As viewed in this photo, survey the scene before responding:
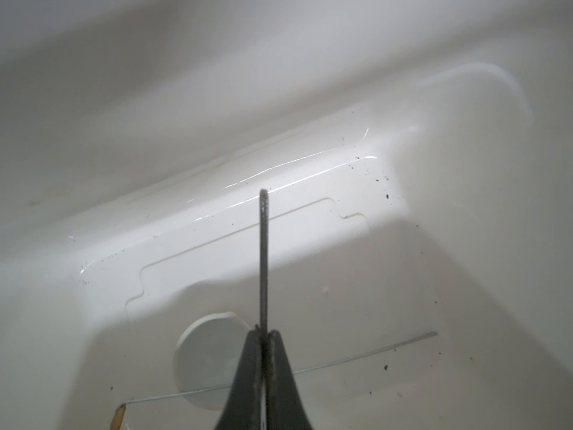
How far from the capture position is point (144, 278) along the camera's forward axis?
19.2 cm

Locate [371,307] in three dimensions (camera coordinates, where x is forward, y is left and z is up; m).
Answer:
(0.209, -0.070, -0.072)

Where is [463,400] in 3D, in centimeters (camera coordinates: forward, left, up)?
(22.0, -14.7, -14.5)

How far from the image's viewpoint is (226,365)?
0.195 metres

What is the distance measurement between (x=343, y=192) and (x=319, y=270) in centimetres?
6.3

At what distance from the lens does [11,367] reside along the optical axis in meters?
0.191

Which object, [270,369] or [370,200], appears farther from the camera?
[370,200]

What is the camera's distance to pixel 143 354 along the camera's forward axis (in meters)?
0.194

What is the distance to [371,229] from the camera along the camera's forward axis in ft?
0.677

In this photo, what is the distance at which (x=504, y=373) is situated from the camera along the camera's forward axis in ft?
0.729

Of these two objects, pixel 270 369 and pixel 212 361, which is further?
pixel 212 361

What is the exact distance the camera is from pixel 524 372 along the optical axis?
0.223 m

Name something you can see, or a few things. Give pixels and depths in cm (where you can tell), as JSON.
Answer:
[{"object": "spoon", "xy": [364, 353], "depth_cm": 20.9}, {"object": "dish", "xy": [204, 354]}, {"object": "tweezers", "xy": [263, 261]}]

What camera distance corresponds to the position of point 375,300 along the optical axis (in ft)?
0.687

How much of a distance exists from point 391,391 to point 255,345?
0.191m

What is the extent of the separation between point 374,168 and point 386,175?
0.011 meters

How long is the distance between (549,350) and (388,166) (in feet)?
0.649

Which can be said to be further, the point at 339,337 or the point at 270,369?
the point at 339,337
